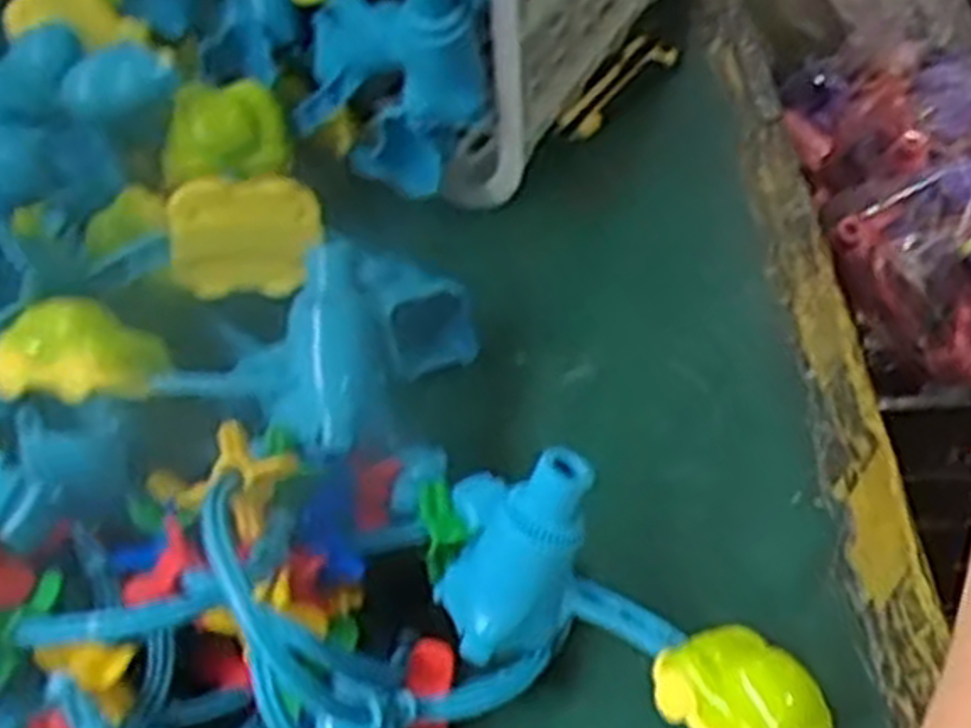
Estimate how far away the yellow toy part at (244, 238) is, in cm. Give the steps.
Edges: (166, 233), (324, 233)
Actual span ≈ 8.7 cm
Apparent span = 324 − 166 = 158 px
Focal length ≈ 1170 px
Depth = focal length × actual span ÷ apparent span = 1170 × 8.7 ÷ 158 = 64.4 cm
